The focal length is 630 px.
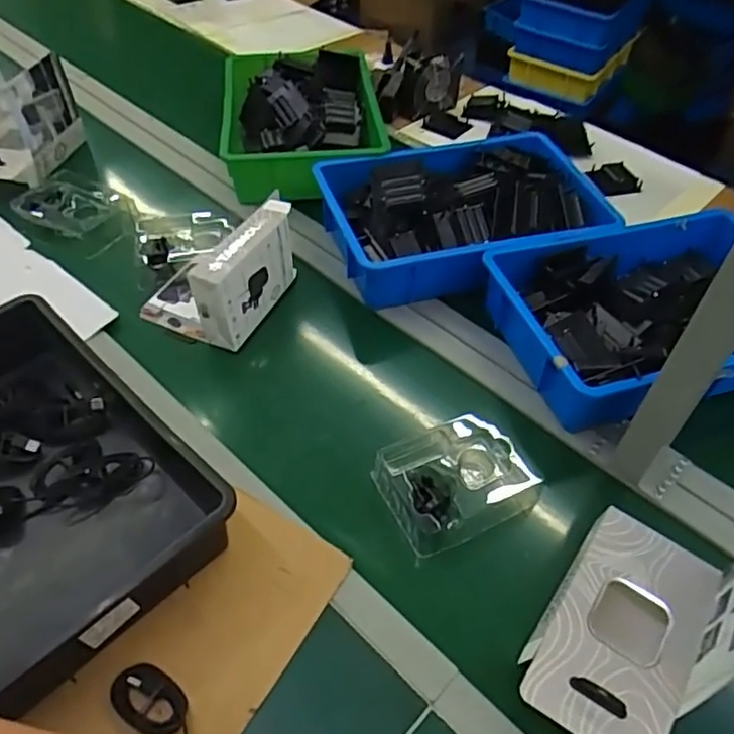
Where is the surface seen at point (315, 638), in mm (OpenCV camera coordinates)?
(-50, 262, 610)

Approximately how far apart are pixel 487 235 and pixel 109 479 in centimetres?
61.1

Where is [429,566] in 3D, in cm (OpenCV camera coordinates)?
(6.7, 21.4, 67.9)

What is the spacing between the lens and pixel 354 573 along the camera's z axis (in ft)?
2.148

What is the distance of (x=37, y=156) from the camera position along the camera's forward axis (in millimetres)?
1082

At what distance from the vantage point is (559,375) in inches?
29.30

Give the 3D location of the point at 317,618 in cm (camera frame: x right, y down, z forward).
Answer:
(-4.9, 24.8, 62.2)

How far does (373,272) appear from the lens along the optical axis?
0.861 metres

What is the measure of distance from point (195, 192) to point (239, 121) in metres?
0.170

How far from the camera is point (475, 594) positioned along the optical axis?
25.97 inches

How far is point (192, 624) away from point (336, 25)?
1539mm

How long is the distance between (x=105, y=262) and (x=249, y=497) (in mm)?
489

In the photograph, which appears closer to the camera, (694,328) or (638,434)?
(694,328)

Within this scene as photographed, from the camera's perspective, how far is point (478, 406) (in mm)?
895

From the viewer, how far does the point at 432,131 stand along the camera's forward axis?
50.45 inches

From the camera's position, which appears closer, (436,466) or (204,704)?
(204,704)

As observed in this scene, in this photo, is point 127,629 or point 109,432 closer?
point 127,629

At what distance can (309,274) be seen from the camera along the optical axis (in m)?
0.968

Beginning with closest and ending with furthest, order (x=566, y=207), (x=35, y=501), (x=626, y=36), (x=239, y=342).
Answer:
(x=35, y=501), (x=239, y=342), (x=566, y=207), (x=626, y=36)

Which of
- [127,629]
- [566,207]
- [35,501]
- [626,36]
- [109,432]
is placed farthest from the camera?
[626,36]

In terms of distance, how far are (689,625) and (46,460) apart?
0.697 meters

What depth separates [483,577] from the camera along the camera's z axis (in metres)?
0.671

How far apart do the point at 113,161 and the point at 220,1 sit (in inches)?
29.31
